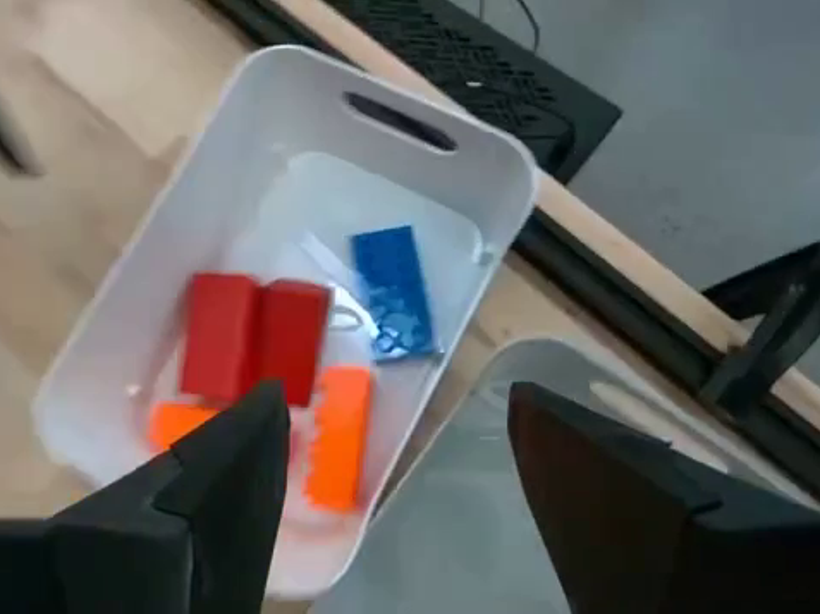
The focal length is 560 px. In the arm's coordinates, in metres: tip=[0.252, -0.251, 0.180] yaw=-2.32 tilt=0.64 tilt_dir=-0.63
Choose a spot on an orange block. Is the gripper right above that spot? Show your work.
Orange block: at (336, 456)
Spot straight below the gripper: (404, 441)
Error right in the picture ≈ -0.031 m
Error up in the picture ≈ -0.008 m
Picture right, in the arm's axes = (cos(yaw), sin(yaw)) = (cos(-2.32), sin(-2.32)) = (-0.681, -0.732)
Picture up, in the arm's axes = (-sin(yaw), cos(yaw)) = (0.732, -0.681)
Move = error right × picture right + error up × picture up = -0.031 × (-0.681, -0.732) + (-0.008) × (0.732, -0.681) = (0.015, 0.028) m
Target = tip + move = (0.252, -0.251) + (0.015, 0.028) = (0.267, -0.223) m
Distance to move = √(0.015² + 0.028²) = 0.032 m
Lined up (within 0.02 m)? 0.032 ≥ 0.02, so no
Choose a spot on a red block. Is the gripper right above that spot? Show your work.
Red block: at (294, 298)
Spot straight below the gripper: (404, 441)
Error right in the picture ≈ -0.051 m
Error up in the picture ≈ 0.067 m
Picture right, in the arm's axes = (cos(yaw), sin(yaw)) = (cos(-2.32), sin(-2.32)) = (-0.681, -0.732)
Picture up, in the arm's axes = (-sin(yaw), cos(yaw)) = (0.732, -0.681)
Move = error right × picture right + error up × picture up = -0.051 × (-0.681, -0.732) + 0.067 × (0.732, -0.681) = (0.084, -0.008) m
Target = tip + move = (0.252, -0.251) + (0.084, -0.008) = (0.336, -0.259) m
Distance to move = √(0.084² + (-0.008)²) = 0.084 m
Lined up (within 0.02 m)? 0.084 ≥ 0.02, so no
